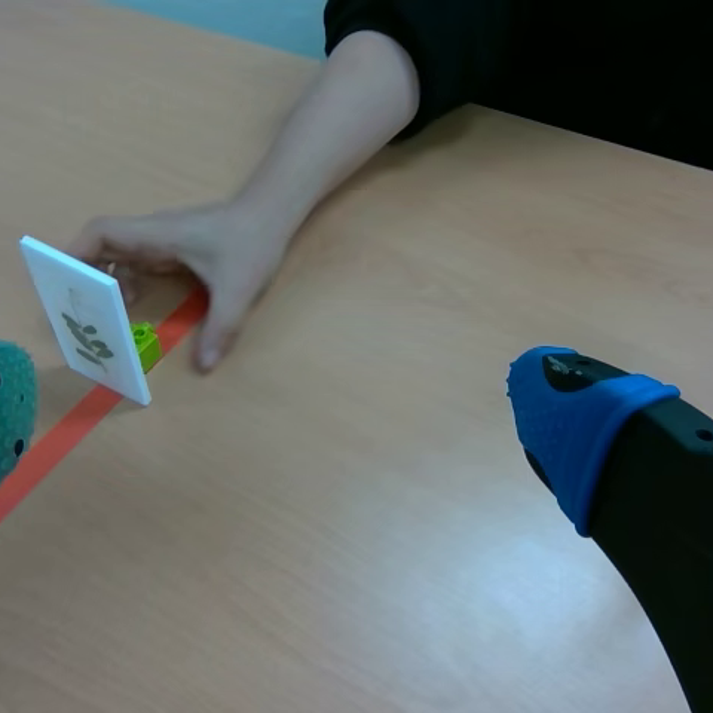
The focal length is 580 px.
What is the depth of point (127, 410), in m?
0.355
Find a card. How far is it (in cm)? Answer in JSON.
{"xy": [83, 303], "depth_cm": 30.6}
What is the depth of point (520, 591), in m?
0.295
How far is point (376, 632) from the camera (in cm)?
28.0
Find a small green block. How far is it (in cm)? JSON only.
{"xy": [152, 348], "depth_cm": 36.8}
